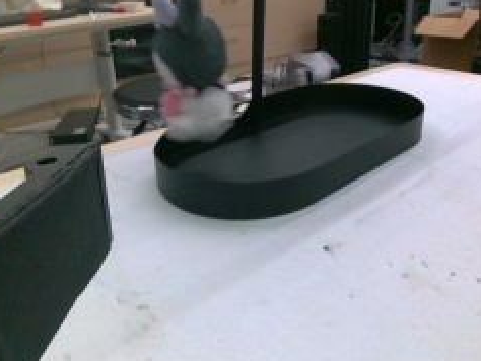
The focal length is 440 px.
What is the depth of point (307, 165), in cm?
39.4
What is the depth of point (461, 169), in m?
0.382
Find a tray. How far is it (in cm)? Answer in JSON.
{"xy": [313, 132], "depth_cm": 46.7}
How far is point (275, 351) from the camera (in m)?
0.205
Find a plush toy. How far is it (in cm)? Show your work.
Location: (189, 55)
Edges: (154, 65), (226, 54)
Size in the image = √((226 - 154)² + (65 - 54)²) = 73 px
Real size ≈ 5.9 cm
Depth = focal length × real size / size in the image = 440 × 5.9 / 73 = 35.6 cm
